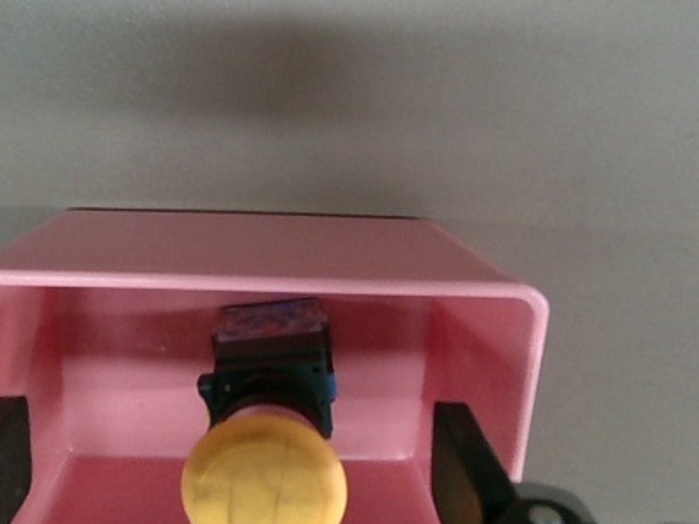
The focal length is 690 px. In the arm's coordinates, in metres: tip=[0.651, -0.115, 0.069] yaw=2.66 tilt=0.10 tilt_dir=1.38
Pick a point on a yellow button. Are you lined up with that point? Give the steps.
Yellow button: at (264, 494)
Spot straight below the gripper: (237, 418)
Offset right in the picture: about 0.006 m
Offset up in the picture: about -0.014 m
Picture right, in the arm's axes = (cos(yaw), sin(yaw)) = (cos(2.66), sin(2.66)) = (-0.886, 0.463)
Picture up, in the arm's axes = (-sin(yaw), cos(yaw)) = (-0.463, -0.886)
Move = offset right * picture right + offset up * picture up = 0.006 * (-0.886, 0.463) + (-0.014) * (-0.463, -0.886) = (0.001, 0.015) m
Target = tip + move = (0.651, -0.115) + (0.001, 0.015) = (0.652, -0.100) m
Length of the move = sqrt(0.001^2 + 0.015^2) = 0.015 m
Lined up (within 0.02 m)? 0.015 < 0.02, so yes
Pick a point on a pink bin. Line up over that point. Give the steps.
Pink bin: at (243, 284)
Spot straight below the gripper: (237, 418)
Offset right in the picture: about 0.002 m
Offset up in the picture: about 0.031 m
Picture right, in the arm's axes = (cos(yaw), sin(yaw)) = (cos(2.66), sin(2.66)) = (-0.886, 0.463)
Picture up, in the arm's axes = (-sin(yaw), cos(yaw)) = (-0.463, -0.886)
Move = offset right * picture right + offset up * picture up = 0.002 * (-0.886, 0.463) + 0.031 * (-0.463, -0.886) = (-0.016, -0.027) m
Target = tip + move = (0.651, -0.115) + (-0.016, -0.027) = (0.635, -0.142) m
Length of the move = sqrt((-0.016)^2 + (-0.027)^2) = 0.031 m
Lined up before the move (within 0.02 m)? 0.031 >= 0.02, so no
